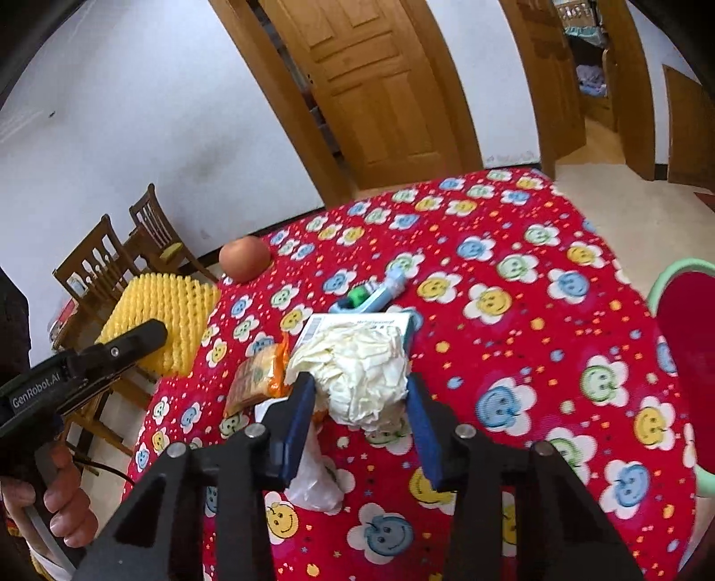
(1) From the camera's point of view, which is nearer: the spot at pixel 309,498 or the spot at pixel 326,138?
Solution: spot at pixel 309,498
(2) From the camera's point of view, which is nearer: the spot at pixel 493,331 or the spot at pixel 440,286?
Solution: spot at pixel 493,331
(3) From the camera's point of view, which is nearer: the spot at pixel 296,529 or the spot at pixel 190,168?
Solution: spot at pixel 296,529
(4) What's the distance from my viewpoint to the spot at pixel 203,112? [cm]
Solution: 114.9
